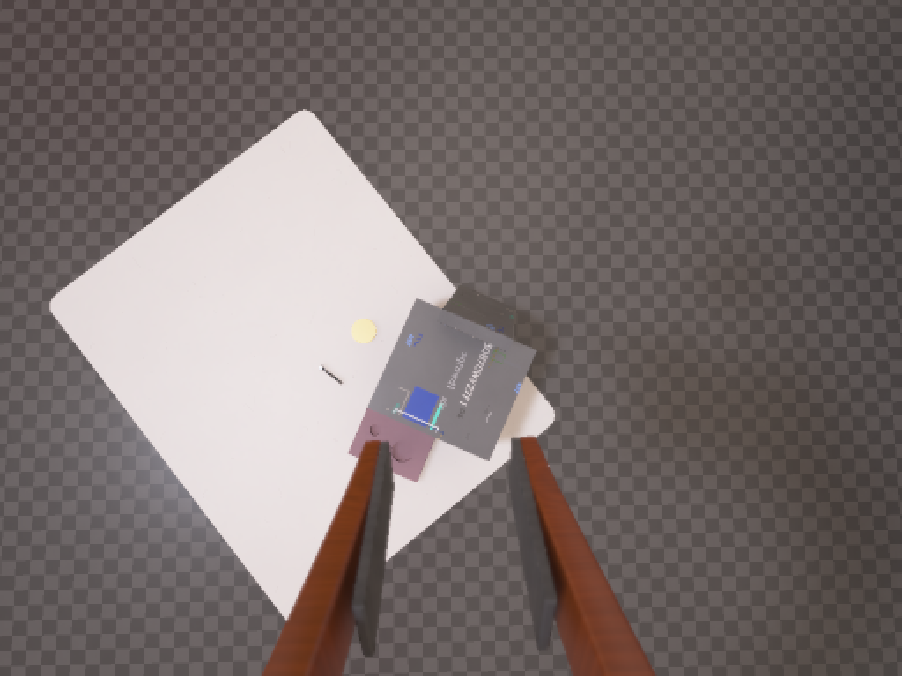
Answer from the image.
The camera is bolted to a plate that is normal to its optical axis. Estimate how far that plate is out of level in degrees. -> approx. 4 degrees
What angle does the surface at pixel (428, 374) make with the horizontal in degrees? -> approx. 0 degrees
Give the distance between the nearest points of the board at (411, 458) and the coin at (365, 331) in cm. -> approx. 5.6 centimetres
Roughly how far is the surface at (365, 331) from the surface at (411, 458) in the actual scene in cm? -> approx. 12.3 centimetres
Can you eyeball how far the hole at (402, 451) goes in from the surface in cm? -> approx. 0.5 centimetres
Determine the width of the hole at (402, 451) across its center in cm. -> approx. 2.0 centimetres
